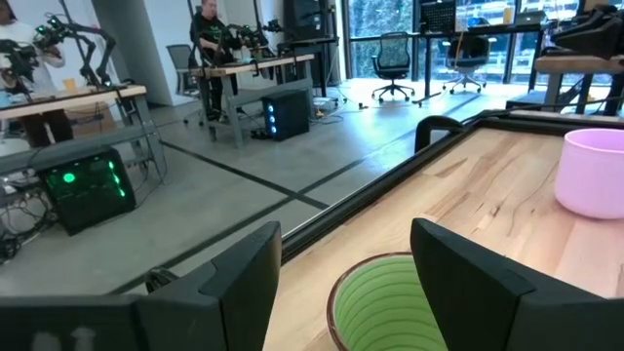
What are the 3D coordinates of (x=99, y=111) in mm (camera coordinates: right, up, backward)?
(-1904, 592, -2765)

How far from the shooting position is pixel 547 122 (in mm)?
695

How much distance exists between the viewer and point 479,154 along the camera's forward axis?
0.60 m

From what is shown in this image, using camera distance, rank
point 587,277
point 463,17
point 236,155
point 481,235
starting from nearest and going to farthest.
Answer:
point 587,277 < point 481,235 < point 236,155 < point 463,17

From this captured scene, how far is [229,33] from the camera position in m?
3.47

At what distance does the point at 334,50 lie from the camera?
5346mm

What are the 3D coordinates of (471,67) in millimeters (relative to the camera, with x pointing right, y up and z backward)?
(2144, 1522, -4306)

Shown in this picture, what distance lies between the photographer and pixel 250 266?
0.07m

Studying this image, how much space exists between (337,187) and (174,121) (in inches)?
144.08

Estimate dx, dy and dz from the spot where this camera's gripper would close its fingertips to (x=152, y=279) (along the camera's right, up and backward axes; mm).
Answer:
(-173, -82, -204)

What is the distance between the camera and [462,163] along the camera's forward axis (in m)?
0.57

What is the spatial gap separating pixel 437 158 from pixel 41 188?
254.4 centimetres

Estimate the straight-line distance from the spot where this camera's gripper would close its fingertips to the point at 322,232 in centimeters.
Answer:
30.4

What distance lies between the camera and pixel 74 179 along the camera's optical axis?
2146 mm

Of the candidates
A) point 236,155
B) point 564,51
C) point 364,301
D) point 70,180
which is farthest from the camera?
point 236,155

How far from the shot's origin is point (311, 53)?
3.91 metres

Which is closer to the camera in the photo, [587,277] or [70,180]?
[587,277]

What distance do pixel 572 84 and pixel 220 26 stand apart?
3.43 m

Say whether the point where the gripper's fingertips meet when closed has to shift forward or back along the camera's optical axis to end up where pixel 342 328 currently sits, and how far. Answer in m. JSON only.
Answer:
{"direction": "forward", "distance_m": 0.063}

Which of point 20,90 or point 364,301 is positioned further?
point 20,90

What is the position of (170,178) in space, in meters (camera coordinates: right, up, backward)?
(-1.343, -0.003, -2.911)

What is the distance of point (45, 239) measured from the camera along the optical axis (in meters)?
2.16

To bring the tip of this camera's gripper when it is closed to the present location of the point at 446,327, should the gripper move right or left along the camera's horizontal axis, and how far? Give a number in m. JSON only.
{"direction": "right", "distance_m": 0.025}

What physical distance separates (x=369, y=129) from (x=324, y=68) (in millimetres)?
1639

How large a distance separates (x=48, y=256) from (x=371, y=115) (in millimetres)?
3563
